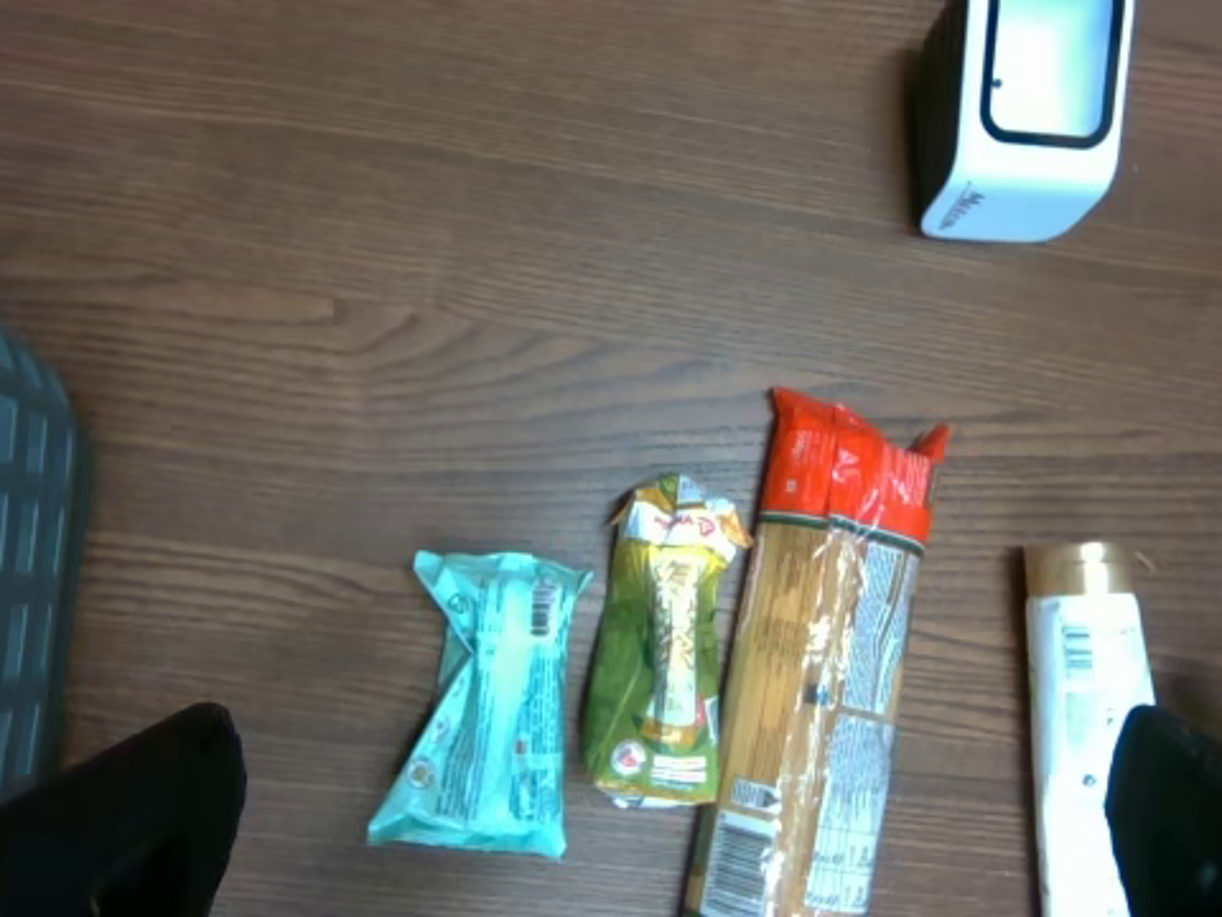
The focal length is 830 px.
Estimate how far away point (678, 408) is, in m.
0.42
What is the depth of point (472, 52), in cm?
43.8
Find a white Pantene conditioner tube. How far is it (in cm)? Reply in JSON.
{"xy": [1085, 640], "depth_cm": 38.6}
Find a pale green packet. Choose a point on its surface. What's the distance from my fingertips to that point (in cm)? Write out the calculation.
Where the fingertips would meet: pixel (654, 754), depth ≈ 9.5 cm
Pale green packet: pixel (474, 798), depth ≈ 33.9 cm
Forward = object depth - fingertip depth = 33.9 - 9.5 = 24.4 cm
Right of the fingertips ≈ -7.6 cm
Down from the fingertips ≈ 10.5 cm
Total distance = √(forward² + right² + down²) = √(24.4² + (-7.6)² + 10.5²) = 27.6 cm
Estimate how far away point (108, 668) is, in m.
0.36
